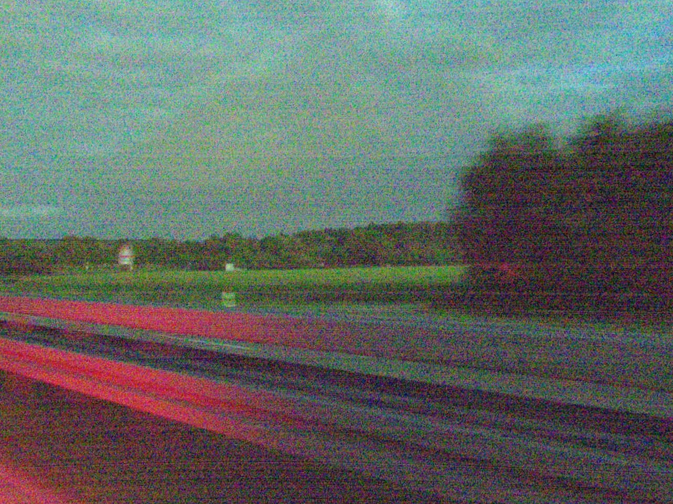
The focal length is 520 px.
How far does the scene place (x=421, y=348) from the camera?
43.5 ft

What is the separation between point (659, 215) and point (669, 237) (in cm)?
72

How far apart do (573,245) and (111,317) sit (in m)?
17.4

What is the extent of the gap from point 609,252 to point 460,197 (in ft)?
18.5

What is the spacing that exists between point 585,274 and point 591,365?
834 centimetres

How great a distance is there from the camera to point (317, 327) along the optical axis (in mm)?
18233

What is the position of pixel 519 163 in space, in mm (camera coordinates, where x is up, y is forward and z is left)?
(2972, 19166, -6210)

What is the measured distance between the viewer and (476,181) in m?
20.7

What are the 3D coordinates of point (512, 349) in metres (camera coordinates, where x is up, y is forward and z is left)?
(-2.26, 13.11, -4.10)

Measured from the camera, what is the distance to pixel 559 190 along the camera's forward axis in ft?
59.8

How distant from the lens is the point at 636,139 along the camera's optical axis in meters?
18.7

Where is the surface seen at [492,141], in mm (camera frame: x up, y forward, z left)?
(4092, 21067, -5832)

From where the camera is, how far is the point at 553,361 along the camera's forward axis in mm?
11652

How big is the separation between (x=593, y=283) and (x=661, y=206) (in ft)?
9.80

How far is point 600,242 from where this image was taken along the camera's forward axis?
58.9ft

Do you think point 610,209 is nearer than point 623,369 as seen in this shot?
No

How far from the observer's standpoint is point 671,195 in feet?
54.9

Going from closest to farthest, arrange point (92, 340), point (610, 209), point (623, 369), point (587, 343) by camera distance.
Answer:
point (623, 369)
point (92, 340)
point (587, 343)
point (610, 209)

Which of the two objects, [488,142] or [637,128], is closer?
[637,128]

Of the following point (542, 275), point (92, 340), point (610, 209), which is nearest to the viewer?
point (92, 340)

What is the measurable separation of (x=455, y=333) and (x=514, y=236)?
606cm

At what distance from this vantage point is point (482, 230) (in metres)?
19.7
